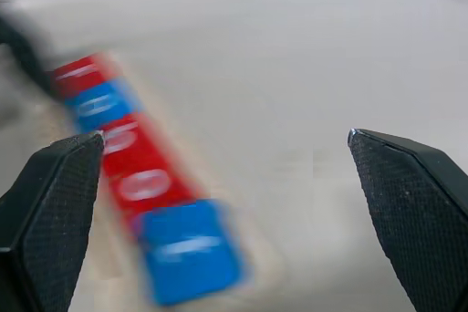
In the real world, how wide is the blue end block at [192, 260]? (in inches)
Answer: 1.3 inches.
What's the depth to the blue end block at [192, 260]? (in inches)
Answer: 5.2 inches.
